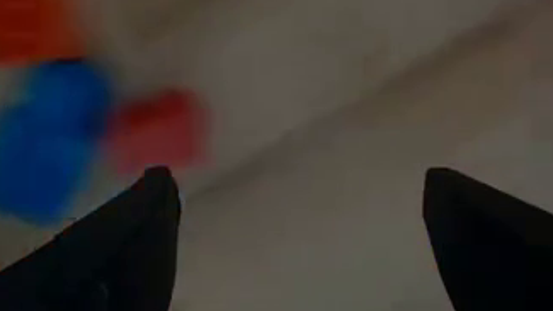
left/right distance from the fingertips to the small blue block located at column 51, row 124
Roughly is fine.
Left by 0.08 m.
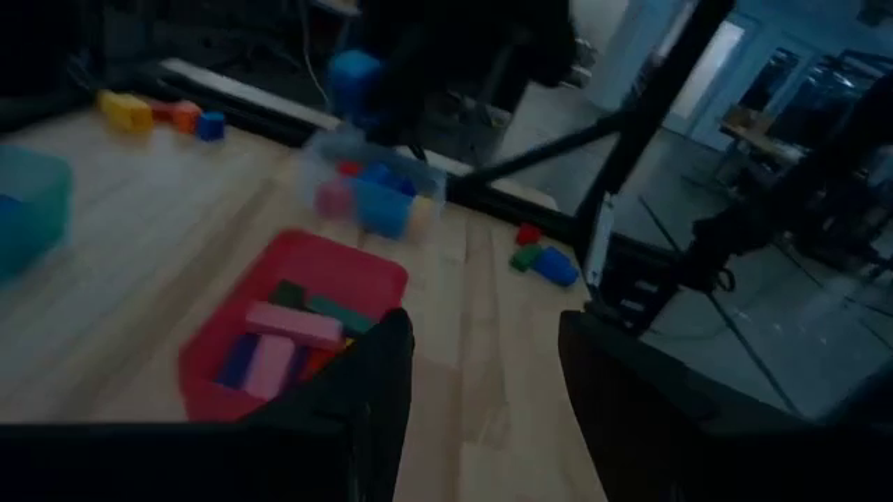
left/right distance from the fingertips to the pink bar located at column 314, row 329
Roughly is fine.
Left by 0.12 m.
